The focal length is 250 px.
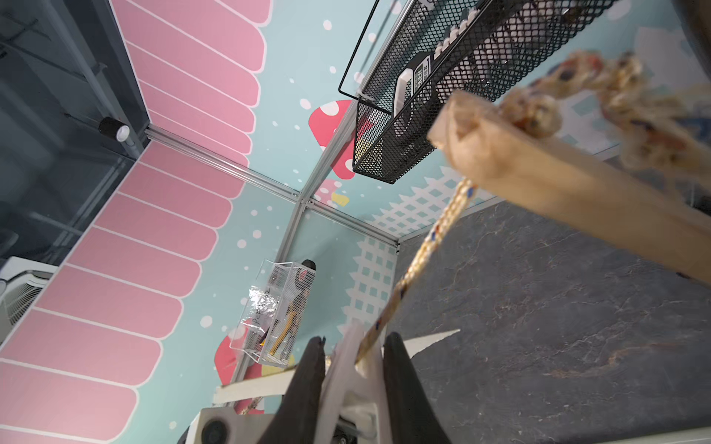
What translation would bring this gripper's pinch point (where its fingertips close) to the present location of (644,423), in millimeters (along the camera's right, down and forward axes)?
(360, 188, 209)

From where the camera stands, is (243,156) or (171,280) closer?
(171,280)

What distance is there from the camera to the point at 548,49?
22.2cm

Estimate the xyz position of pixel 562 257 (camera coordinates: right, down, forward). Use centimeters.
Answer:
(38.8, 7.2, 45.2)

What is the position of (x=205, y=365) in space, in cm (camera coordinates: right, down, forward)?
(-40.2, 39.1, 69.3)

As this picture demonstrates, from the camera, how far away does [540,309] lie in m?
0.453

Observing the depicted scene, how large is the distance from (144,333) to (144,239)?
242 mm

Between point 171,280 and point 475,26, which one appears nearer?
point 475,26

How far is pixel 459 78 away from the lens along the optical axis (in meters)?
0.292

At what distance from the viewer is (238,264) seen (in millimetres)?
801

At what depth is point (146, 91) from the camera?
688mm

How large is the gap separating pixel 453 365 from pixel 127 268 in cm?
88.4

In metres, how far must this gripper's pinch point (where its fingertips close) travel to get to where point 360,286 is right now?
0.886

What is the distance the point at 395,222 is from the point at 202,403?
77.4cm

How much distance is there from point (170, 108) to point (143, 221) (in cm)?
32.1

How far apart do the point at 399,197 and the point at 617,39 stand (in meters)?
0.535

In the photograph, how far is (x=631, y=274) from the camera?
36.2cm

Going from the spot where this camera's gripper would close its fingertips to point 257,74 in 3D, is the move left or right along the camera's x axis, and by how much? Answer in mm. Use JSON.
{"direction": "left", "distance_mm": 206}

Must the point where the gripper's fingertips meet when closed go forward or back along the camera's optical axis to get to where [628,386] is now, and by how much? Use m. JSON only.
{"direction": "forward", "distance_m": 0.231}

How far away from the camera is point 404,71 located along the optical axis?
394 millimetres

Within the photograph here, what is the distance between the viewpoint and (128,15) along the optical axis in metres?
0.515

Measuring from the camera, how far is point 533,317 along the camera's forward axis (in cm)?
45.7

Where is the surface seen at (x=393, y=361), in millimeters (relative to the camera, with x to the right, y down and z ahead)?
(14, 43, 79)

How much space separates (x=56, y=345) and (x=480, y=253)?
1.051m

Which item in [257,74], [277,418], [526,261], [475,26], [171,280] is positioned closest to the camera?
[277,418]

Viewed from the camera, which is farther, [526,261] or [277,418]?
[526,261]

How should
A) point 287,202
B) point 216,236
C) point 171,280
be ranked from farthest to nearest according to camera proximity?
1. point 287,202
2. point 216,236
3. point 171,280
